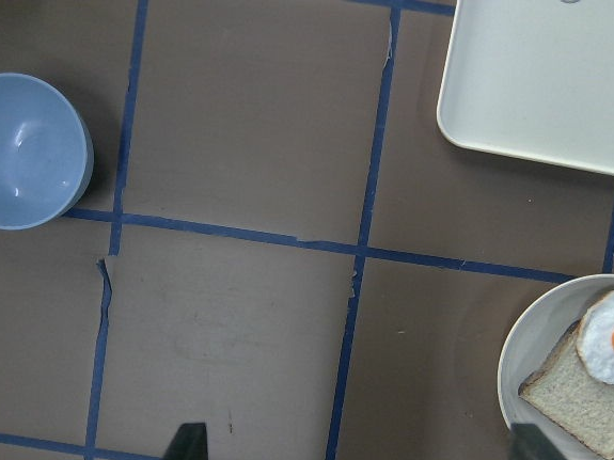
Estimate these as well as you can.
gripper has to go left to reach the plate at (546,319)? nope
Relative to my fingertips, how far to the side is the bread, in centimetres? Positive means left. -25.9
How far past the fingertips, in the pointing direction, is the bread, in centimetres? 30.3
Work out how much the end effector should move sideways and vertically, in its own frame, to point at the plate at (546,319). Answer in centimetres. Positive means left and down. [-20.7, 3.8]
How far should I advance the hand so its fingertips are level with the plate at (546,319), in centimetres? 31.7
